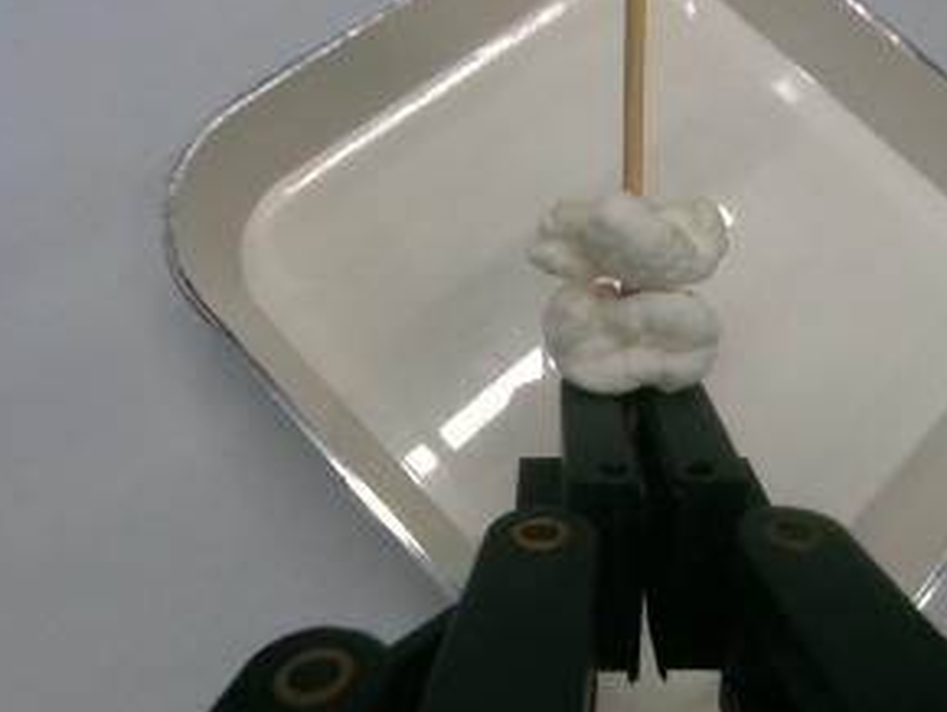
Could you tell me the width of the white fluffy puff at (x=628, y=341)?
13mm.
Which is nearer to us in this shot, the white fluffy puff at (x=628, y=341) or the tray?
a: the tray
b: the white fluffy puff
b
Longest visible extent of the white fluffy puff at (x=628, y=341)?
25mm.
Distance, the tray at (x=915, y=289) to the white fluffy puff at (x=628, y=341)?
a: 94mm
b: 180mm
a
